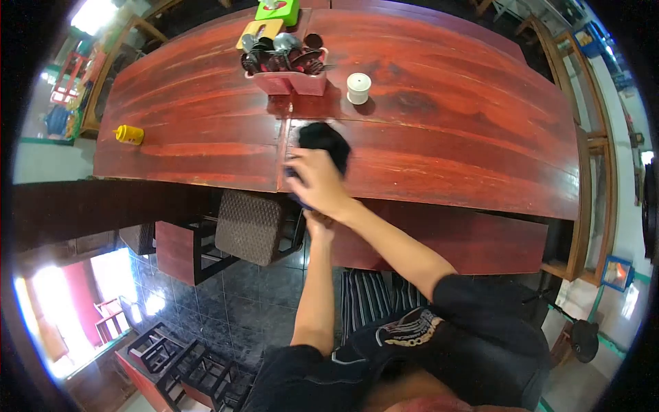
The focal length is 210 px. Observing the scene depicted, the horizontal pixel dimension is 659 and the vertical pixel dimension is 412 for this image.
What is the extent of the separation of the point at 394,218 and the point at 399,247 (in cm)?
44.1

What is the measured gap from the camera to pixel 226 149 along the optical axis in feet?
1.591

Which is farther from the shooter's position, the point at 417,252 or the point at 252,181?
the point at 252,181

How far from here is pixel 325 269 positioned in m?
0.442

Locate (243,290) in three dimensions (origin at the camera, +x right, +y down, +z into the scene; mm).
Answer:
(-672, 583, 1352)

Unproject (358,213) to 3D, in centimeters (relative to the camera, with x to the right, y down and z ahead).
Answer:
(4.2, 0.6, 38.6)

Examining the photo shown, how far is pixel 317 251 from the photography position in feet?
1.510

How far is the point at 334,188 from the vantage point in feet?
1.280

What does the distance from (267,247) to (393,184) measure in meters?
0.558

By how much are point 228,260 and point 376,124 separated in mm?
1030

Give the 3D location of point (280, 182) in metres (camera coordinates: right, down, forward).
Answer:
(-0.129, -0.066, 0.480)

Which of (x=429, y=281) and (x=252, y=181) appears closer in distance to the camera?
(x=429, y=281)

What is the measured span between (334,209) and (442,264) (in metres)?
0.219

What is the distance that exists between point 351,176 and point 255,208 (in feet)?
1.566

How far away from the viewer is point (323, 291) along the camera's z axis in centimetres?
41.4

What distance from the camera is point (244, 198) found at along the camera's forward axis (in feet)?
2.563

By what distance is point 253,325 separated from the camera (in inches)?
54.26

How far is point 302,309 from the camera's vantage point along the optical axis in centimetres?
38.4

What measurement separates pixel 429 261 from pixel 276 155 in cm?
40.4

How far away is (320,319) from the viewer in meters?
0.362
